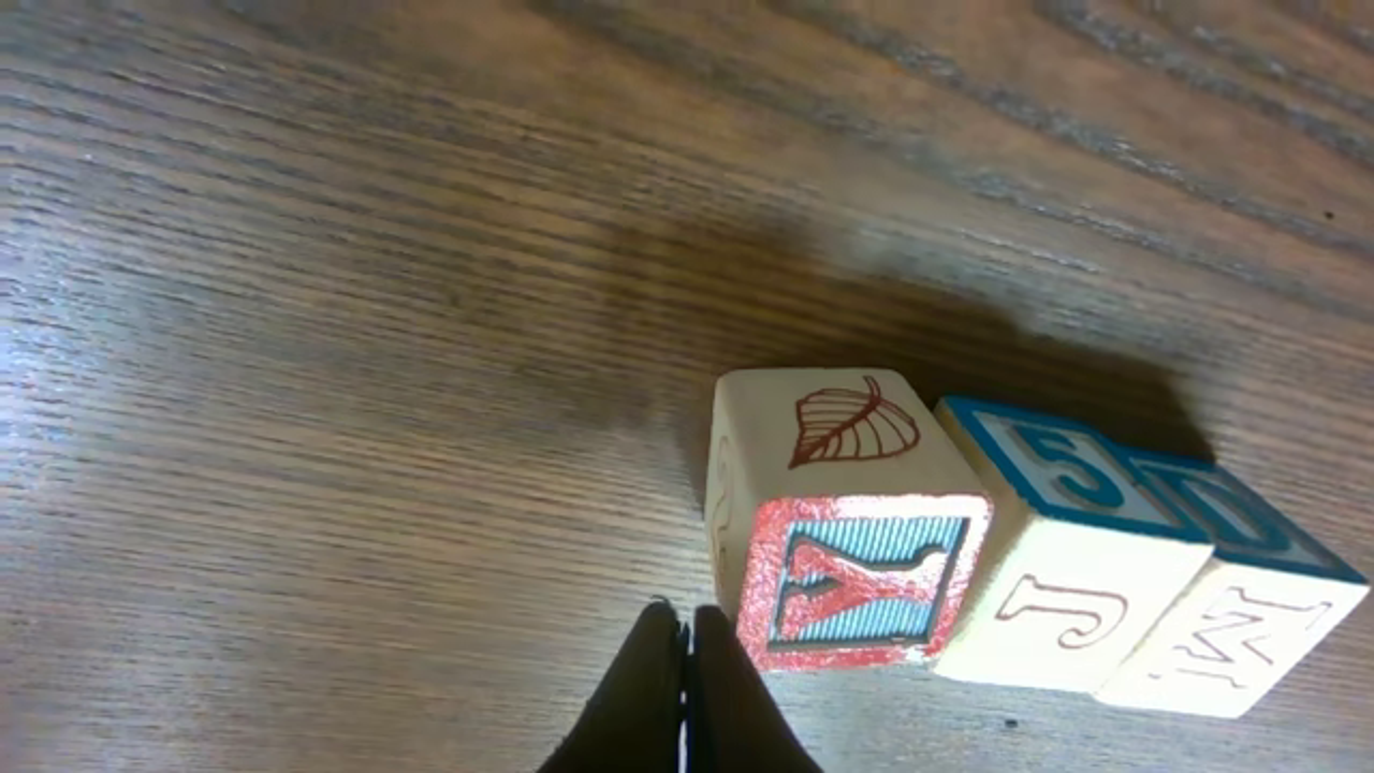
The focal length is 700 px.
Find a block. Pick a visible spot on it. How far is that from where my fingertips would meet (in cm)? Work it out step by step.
Where the fingertips would meet: pixel (679, 639), depth ≈ 9.5 cm
Block: pixel (846, 501), depth ≈ 8.2 cm
Forward = object depth − fingertip depth = 8.2 − 9.5 = -1.3 cm
Right of the fingertips ≈ 2.0 cm
Down from the fingertips ≈ -2.1 cm
Total distance = √(forward² + right² + down²) = √((-1.3)² + 2.0² + (-2.1)²) = 3.2 cm
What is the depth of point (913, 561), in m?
0.087
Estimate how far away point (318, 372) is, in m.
0.097
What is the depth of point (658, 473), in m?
0.112
